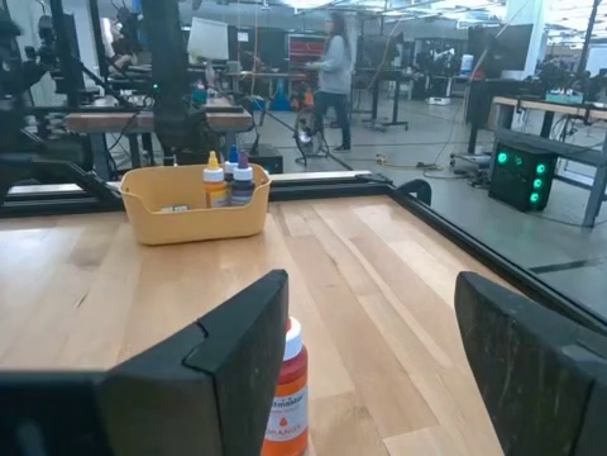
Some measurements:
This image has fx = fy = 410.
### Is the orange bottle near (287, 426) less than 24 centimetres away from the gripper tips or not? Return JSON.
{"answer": true}

